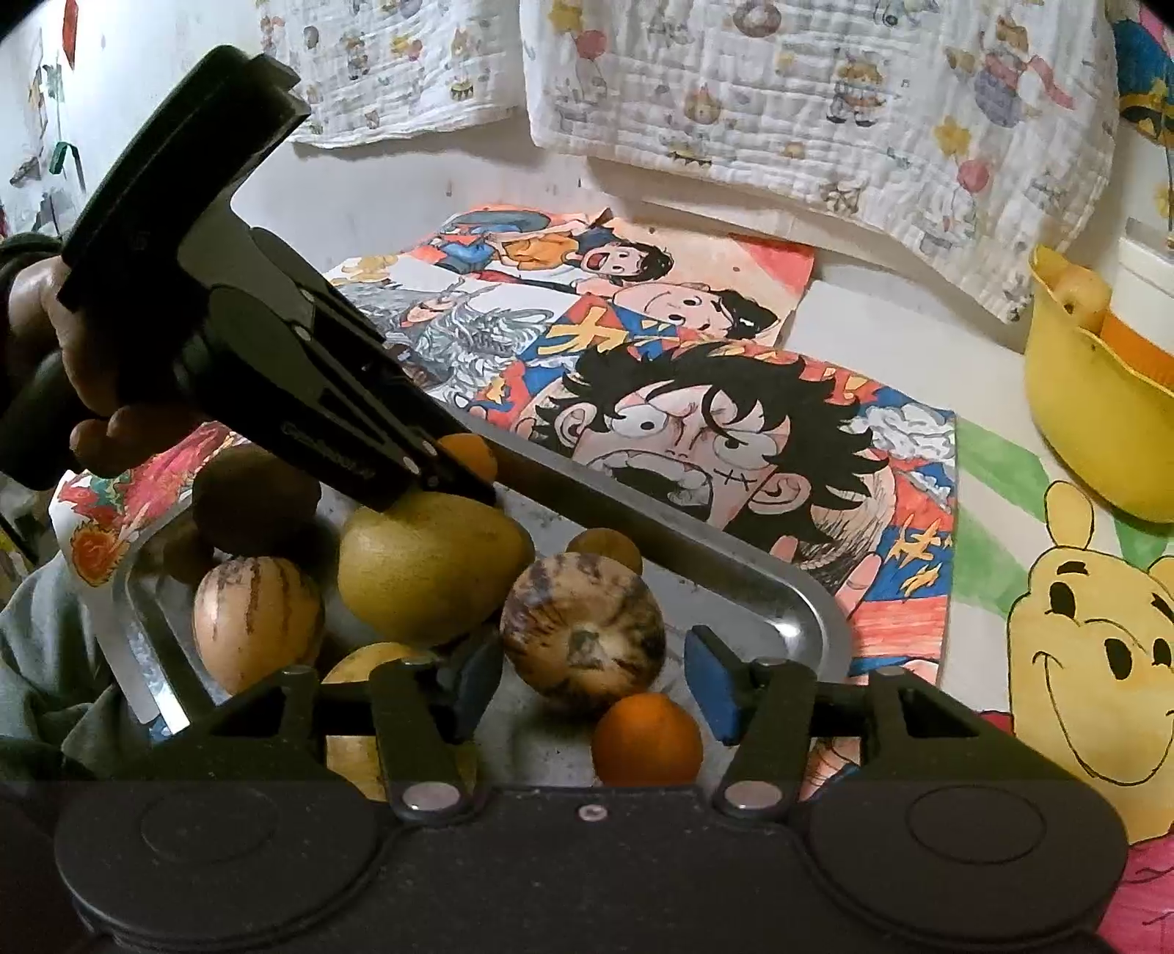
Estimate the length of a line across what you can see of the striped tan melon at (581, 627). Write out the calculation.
True size: about 4.4 cm
Edges: (549, 554), (614, 702)
Size in pixels = sqrt((614 - 549)^2 + (702 - 554)^2) = 162 px
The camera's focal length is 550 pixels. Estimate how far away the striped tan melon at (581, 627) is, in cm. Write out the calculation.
Depth = focal length * true size / size in pixels = 550 * 4.4 / 162 = 14.9 cm
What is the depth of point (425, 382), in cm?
31.9
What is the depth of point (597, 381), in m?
0.318
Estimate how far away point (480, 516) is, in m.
0.185
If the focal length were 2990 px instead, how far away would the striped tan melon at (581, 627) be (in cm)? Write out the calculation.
Depth = focal length * true size / size in pixels = 2990 * 4.4 / 162 = 81.2 cm
